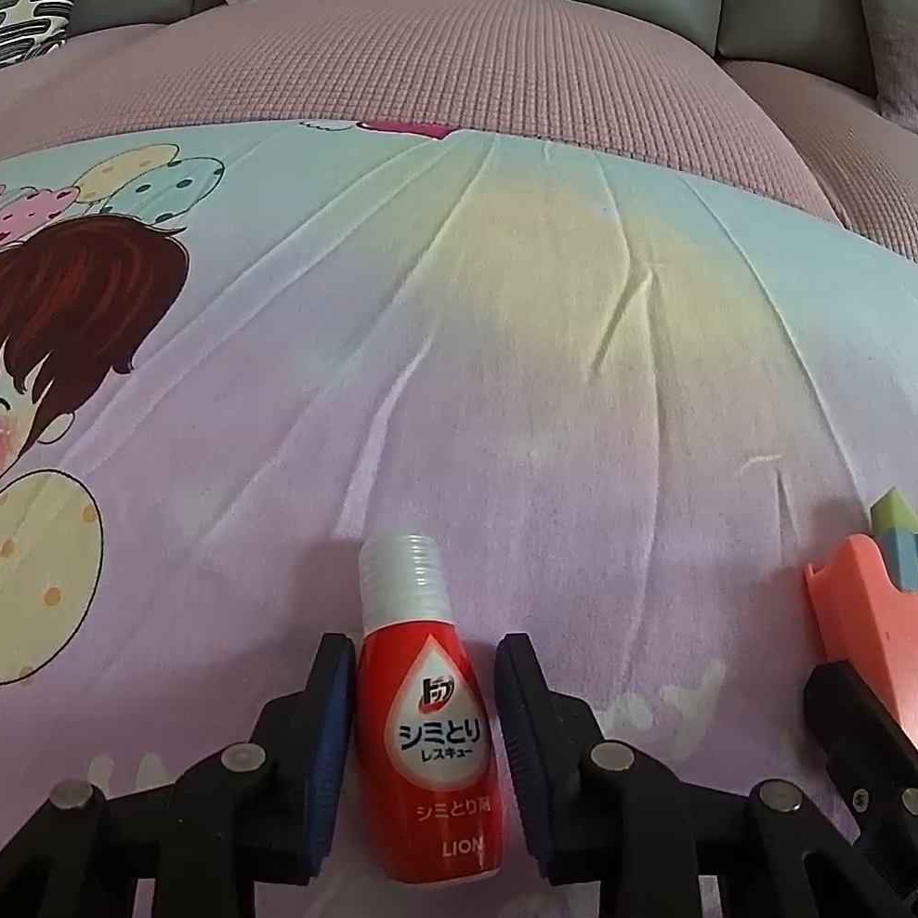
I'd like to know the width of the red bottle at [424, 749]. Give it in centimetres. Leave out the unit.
2.5
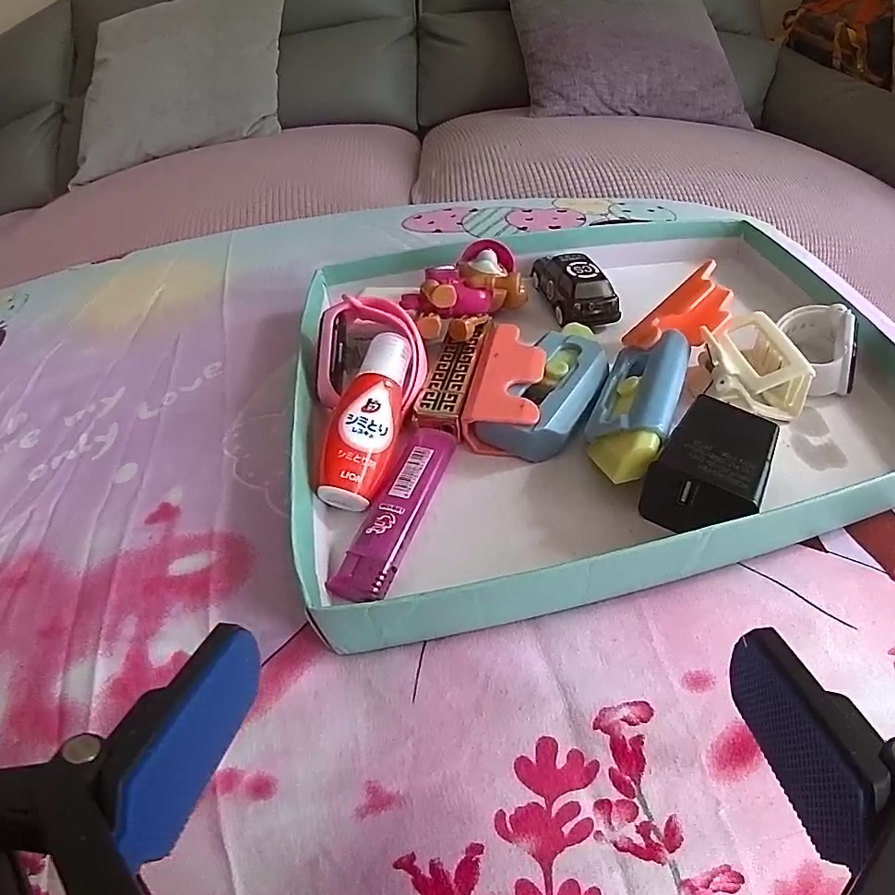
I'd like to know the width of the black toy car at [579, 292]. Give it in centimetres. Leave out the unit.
3.4
